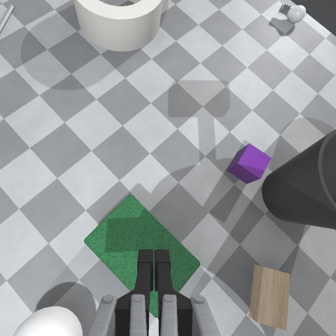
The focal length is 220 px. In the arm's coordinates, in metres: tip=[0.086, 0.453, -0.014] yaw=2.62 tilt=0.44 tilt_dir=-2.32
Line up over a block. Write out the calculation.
Block: at (269, 297)
Going straight down, the gripper lands at: (149, 256)
Offset right in the picture ≈ 0.123 m
Offset up in the picture ≈ -0.041 m
Picture right, in the arm's axes = (cos(yaw), sin(yaw)) = (cos(2.62), sin(2.62)) = (-0.867, 0.498)
Picture up, in the arm's axes = (-sin(yaw), cos(yaw)) = (-0.498, -0.867)
Move = offset right * picture right + offset up * picture up = 0.123 * (-0.867, 0.498) + (-0.041) * (-0.498, -0.867) = (-0.086, 0.097) m
Target = tip + move = (0.086, 0.453) + (-0.086, 0.097) = (0.000, 0.550) m
Distance to move = sqrt((-0.086)^2 + 0.097^2) = 0.130 m
Lined up to begin with (within 0.02 m)? 0.130 >= 0.02, so no
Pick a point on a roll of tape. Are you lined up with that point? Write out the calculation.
Roll of tape: at (119, 23)
Going straight down, the gripper lands at: (149, 256)
Offset right in the picture ≈ -0.037 m
Offset up in the picture ≈ 0.258 m
Picture right, in the arm's axes = (cos(yaw), sin(yaw)) = (cos(2.62), sin(2.62)) = (-0.867, 0.498)
Picture up, in the arm's axes = (-sin(yaw), cos(yaw)) = (-0.498, -0.867)
Move = offset right * picture right + offset up * picture up = -0.037 * (-0.867, 0.498) + 0.258 * (-0.498, -0.867) = (-0.096, -0.242) m
Target = tip + move = (0.086, 0.453) + (-0.096, -0.242) = (-0.010, 0.211) m
Distance to move = sqrt((-0.096)^2 + (-0.242)^2) = 0.260 m
Lined up (within 0.02 m)? 0.260 >= 0.02, so no
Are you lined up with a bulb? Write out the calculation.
Bulb: at (293, 12)
Going straight down, the gripper lands at: (149, 256)
Offset right in the picture ≈ 0.218 m
Offset up in the picture ≈ 0.339 m
Picture right, in the arm's axes = (cos(yaw), sin(yaw)) = (cos(2.62), sin(2.62)) = (-0.867, 0.498)
Picture up, in the arm's axes = (-sin(yaw), cos(yaw)) = (-0.498, -0.867)
Move = offset right * picture right + offset up * picture up = 0.218 * (-0.867, 0.498) + 0.339 * (-0.498, -0.867) = (-0.358, -0.185) m
Target = tip + move = (0.086, 0.453) + (-0.358, -0.185) = (-0.272, 0.268) m
Distance to move = sqrt((-0.358)^2 + (-0.185)^2) = 0.403 m
Lined up (within 0.02 m)? 0.403 >= 0.02, so no
